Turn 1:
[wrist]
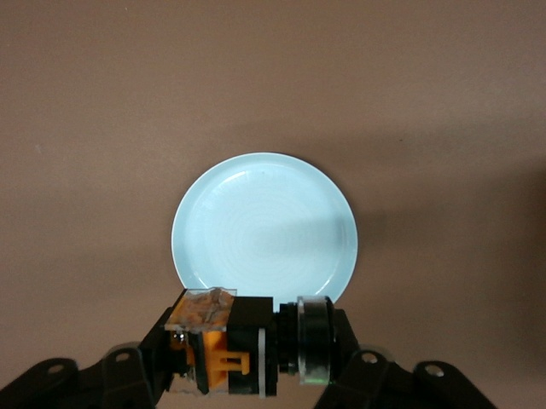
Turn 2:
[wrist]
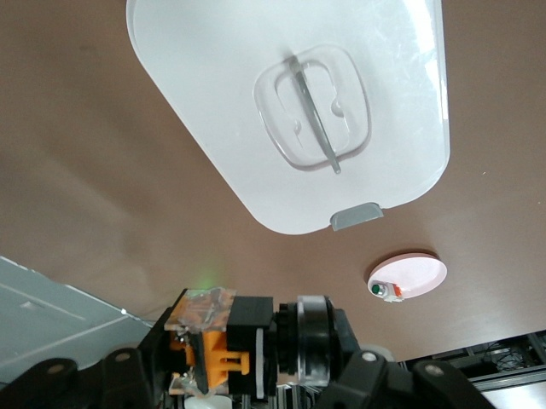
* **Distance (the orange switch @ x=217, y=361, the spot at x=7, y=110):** 523mm
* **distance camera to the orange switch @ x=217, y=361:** 122mm
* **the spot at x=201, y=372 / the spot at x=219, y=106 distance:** 237mm
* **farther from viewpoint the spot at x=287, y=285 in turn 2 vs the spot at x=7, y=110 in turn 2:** the spot at x=287, y=285 in turn 2
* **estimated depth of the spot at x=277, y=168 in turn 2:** 357mm
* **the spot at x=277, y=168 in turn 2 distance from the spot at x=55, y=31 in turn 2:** 314mm
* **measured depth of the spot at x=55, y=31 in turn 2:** 389mm
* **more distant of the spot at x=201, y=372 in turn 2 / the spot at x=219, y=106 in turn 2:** the spot at x=219, y=106 in turn 2
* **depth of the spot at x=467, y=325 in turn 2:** 1038mm
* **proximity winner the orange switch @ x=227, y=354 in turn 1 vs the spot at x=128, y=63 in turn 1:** the orange switch @ x=227, y=354 in turn 1
